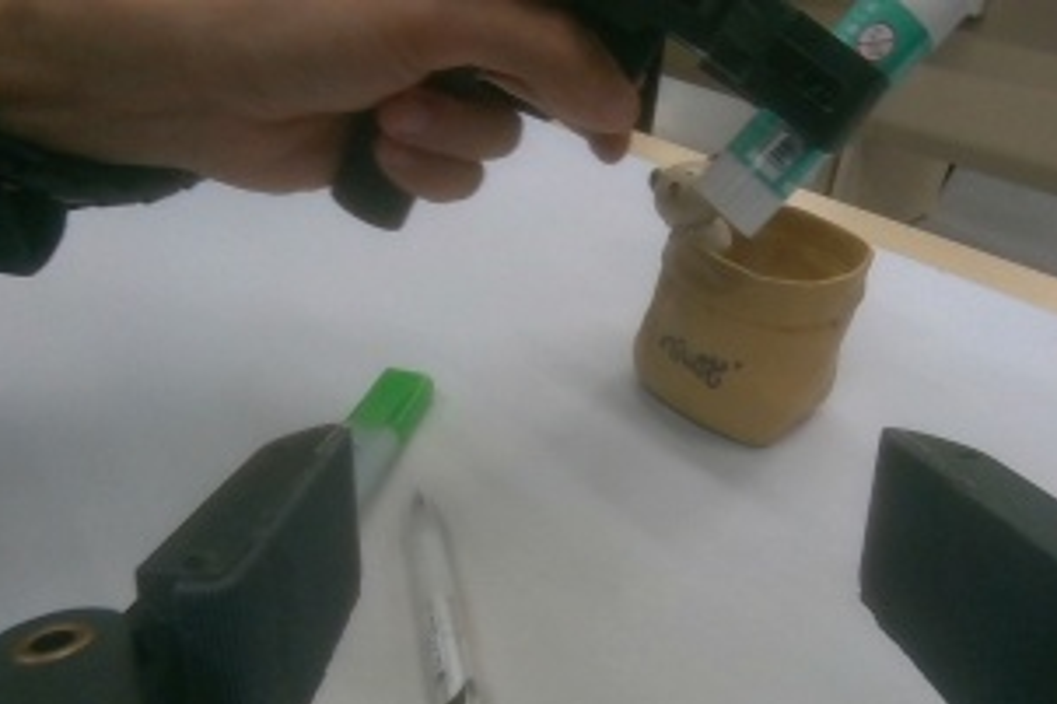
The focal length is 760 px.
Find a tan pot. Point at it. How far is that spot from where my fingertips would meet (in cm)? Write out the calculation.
Where the fingertips would meet: at (601, 465), depth ≈ 11.2 cm
Tan pot: at (750, 309), depth ≈ 27.8 cm
Forward = object depth − fingertip depth = 27.8 − 11.2 = 16.6 cm
Right of the fingertips ≈ 6.8 cm
Down from the fingertips ≈ -4.7 cm
Straight-line distance = √(forward² + right² + down²) = √(16.6² + 6.8² + (-4.7)²) = 18.5 cm
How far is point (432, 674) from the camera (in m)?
0.227
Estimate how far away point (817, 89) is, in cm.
20.2
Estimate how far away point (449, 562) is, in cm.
25.6
